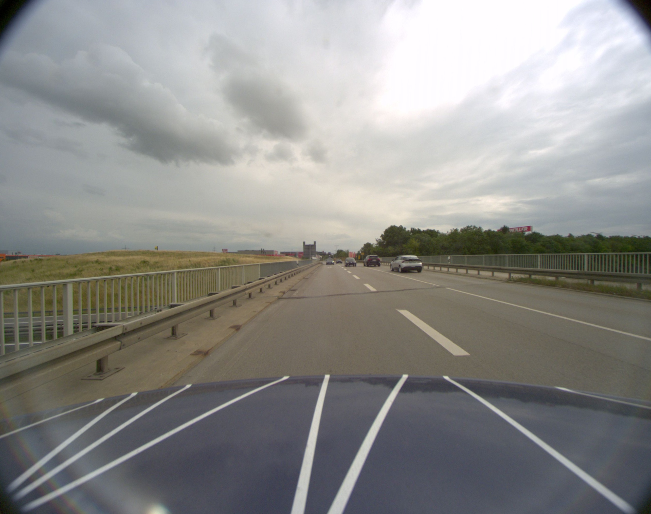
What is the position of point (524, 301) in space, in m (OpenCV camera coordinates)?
(6.62, 1.48, 7.56)

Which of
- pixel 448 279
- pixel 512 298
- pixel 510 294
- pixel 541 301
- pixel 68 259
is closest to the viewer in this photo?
pixel 541 301

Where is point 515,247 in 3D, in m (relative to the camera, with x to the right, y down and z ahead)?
(58.83, -2.98, 70.86)

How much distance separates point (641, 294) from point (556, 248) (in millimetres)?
89027

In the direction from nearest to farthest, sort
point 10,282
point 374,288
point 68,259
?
point 374,288 → point 10,282 → point 68,259

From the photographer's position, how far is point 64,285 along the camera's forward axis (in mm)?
47351

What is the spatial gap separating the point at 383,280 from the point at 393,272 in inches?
243

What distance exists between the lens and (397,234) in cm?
7887

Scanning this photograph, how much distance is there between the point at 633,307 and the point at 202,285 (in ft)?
40.4

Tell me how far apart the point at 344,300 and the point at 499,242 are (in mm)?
78982

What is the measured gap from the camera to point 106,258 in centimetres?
6663

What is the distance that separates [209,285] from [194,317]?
3048mm

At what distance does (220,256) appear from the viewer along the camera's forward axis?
2779 inches

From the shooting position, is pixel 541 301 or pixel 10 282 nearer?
pixel 541 301

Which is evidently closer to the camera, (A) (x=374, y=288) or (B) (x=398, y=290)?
(B) (x=398, y=290)

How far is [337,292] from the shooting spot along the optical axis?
34.5ft

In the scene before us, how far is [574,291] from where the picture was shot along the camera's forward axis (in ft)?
28.2

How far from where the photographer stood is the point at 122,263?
200 feet

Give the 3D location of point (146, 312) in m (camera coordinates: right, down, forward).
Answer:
(-3.62, 1.12, 4.69)

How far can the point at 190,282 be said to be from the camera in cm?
625

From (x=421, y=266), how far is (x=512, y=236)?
75.2 m

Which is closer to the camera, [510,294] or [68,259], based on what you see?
[510,294]

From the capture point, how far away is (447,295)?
898cm
